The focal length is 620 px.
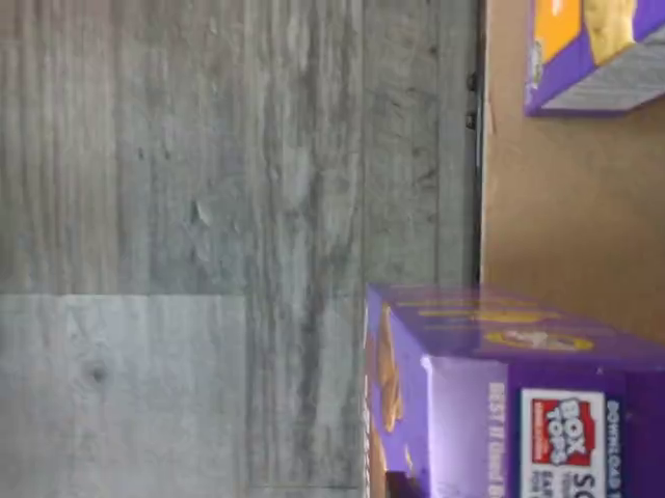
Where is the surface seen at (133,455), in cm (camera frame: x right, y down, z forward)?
(-13.5, 12.7, 40.9)

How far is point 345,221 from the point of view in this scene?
0.399m

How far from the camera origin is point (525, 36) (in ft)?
1.059

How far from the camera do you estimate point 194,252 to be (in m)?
0.401

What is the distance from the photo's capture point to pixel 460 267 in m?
0.399

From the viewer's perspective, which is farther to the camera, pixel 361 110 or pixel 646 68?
pixel 361 110

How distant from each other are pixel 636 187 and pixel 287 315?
0.706 feet

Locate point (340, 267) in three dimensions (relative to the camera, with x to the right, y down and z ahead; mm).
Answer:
(-1, 4, 401)

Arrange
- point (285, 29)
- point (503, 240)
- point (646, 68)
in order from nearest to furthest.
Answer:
point (646, 68)
point (503, 240)
point (285, 29)

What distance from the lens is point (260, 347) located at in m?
0.404

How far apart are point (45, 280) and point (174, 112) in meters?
0.136

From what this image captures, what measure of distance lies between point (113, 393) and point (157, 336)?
1.85 inches

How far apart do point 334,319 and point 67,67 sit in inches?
9.10

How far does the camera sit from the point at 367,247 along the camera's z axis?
0.400 metres

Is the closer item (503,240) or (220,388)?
(503,240)

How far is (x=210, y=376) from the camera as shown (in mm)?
405

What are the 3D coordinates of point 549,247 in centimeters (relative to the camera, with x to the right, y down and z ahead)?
(10.9, -0.7, 33.0)

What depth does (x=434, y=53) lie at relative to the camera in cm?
39.2

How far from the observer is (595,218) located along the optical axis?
32.7cm

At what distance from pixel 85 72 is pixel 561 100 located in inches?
11.30

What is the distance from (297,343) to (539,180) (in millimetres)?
180

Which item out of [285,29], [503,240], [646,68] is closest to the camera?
[646,68]

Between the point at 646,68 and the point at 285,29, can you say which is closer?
the point at 646,68
